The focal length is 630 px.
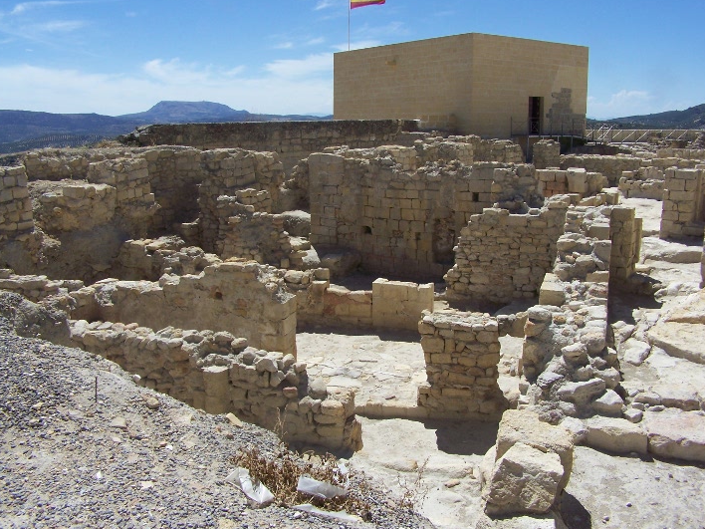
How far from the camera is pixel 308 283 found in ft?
32.4

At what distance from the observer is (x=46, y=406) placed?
13.1 feet

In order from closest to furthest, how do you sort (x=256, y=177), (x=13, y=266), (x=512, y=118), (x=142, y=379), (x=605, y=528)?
(x=605, y=528) → (x=142, y=379) → (x=13, y=266) → (x=256, y=177) → (x=512, y=118)

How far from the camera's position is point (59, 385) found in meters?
4.30

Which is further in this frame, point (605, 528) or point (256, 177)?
point (256, 177)

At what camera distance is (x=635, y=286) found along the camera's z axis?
8.53m

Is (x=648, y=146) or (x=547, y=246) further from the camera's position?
(x=648, y=146)

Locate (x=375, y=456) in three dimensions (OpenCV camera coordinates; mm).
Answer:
(211, 1732, 5699)

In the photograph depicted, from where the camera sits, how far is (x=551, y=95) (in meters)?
26.5

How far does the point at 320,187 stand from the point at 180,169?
2.89m

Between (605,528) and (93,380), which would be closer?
(605,528)

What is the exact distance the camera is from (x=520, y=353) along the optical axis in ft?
26.6

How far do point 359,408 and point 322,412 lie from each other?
1.48m

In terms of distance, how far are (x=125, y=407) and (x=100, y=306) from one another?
141 inches

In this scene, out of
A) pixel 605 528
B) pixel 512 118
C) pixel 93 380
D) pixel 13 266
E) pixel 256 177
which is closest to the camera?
pixel 605 528

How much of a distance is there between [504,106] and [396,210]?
48.3ft

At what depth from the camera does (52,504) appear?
3049 mm

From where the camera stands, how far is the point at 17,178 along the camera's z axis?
8564 millimetres

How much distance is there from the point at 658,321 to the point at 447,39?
19257mm

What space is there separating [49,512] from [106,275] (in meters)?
7.39

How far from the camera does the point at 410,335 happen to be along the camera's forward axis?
935 cm

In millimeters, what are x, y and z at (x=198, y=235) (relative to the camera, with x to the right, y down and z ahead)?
(-2995, -564, 12222)

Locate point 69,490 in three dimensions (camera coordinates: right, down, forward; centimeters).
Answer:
(-142, 113, 318)
